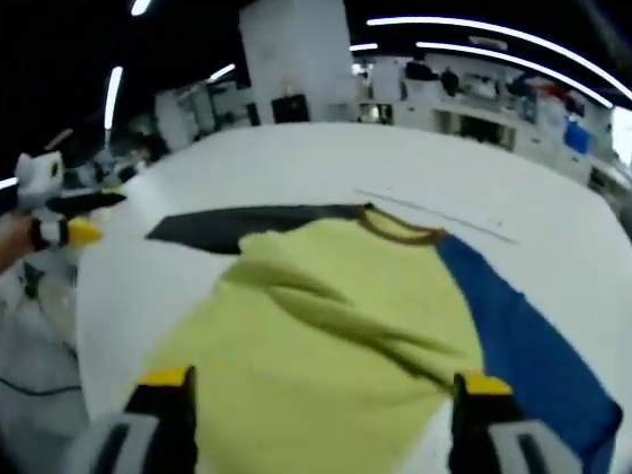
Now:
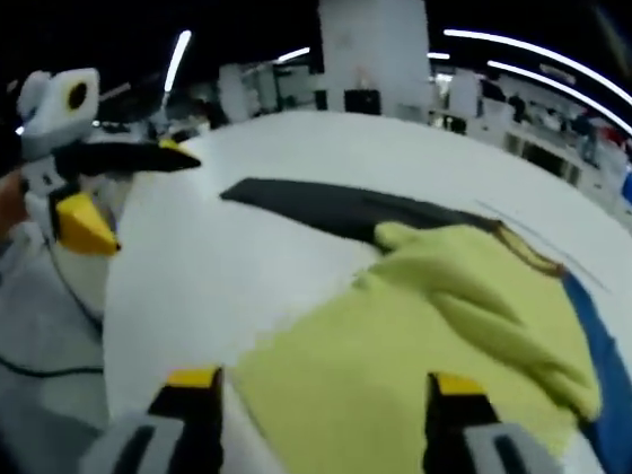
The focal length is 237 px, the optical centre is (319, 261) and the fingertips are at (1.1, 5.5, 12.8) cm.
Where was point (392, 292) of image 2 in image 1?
[236, 293]
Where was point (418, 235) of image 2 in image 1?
[265, 238]
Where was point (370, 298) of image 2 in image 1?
[222, 299]
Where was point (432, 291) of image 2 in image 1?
[267, 286]
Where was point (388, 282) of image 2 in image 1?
[234, 285]
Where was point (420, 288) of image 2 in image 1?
[258, 285]
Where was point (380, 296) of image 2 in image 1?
[229, 296]
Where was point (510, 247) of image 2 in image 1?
[373, 228]
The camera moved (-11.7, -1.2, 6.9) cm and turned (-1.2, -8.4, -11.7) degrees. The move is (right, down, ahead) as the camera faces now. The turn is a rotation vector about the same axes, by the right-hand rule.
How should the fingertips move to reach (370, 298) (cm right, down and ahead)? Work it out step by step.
In image 1: (222, 299)
Lens distortion: too large to triangulate
Depth by eye ≈ 18.7 cm
Right of the camera ≈ 4.2 cm
Down from the camera ≈ 3.0 cm
From the fingertips = (right, down, depth) - fingertips = (4.2, 3.0, 18.7) - (1.1, 5.5, 12.8) = (3.1, -2.5, 5.9) cm
Between the fingers? no
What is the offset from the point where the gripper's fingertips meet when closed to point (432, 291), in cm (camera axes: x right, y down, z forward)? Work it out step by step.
In image 1: (267, 286)
Lens distortion: too large to triangulate
Depth by eye ≈ 18.0 cm
Right of the camera ≈ 9.4 cm
Down from the camera ≈ 2.5 cm
From the fingertips = (right, down, depth) - fingertips = (9.4, 2.5, 18.0) - (1.1, 5.5, 12.8) = (8.3, -3.0, 5.2) cm
Between the fingers? no
